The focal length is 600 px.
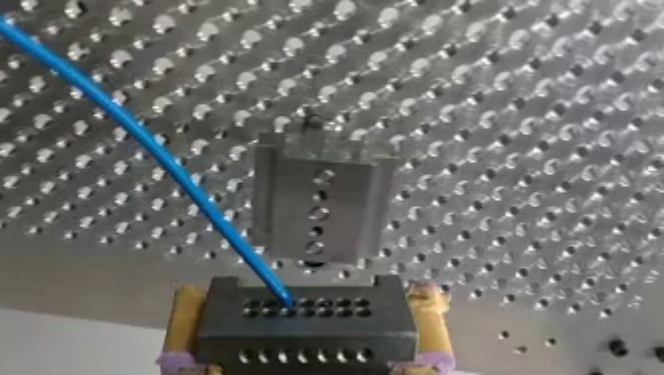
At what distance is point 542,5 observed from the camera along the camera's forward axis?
284 mm

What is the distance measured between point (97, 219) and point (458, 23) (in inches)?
8.51

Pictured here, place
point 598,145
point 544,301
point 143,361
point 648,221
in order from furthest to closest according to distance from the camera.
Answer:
point 143,361 → point 544,301 → point 648,221 → point 598,145

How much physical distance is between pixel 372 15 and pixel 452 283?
0.169 meters

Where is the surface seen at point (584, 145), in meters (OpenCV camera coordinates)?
(0.130, -0.021, 0.320)

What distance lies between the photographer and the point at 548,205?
339mm

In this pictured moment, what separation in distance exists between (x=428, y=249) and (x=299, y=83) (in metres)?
0.124

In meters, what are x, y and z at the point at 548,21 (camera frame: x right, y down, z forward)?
(0.099, -0.076, 0.289)

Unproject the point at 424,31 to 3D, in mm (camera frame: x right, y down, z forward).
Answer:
(42, -72, 286)

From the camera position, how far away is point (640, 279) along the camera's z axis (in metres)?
0.361

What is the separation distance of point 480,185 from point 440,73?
0.070 meters

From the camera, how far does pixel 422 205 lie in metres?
0.334

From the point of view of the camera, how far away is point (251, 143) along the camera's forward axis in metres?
0.308

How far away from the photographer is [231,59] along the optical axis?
28.8cm

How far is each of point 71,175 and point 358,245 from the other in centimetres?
19.1

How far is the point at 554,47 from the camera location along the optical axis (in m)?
0.295

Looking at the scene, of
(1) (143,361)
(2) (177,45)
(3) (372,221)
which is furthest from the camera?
(1) (143,361)

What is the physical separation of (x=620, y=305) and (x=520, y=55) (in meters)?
0.176

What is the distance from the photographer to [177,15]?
0.276 metres

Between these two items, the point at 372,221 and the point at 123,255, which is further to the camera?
the point at 123,255

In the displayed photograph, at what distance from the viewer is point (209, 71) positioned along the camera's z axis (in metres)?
0.290

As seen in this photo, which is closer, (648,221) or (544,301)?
(648,221)

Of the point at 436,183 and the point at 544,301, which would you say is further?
the point at 544,301
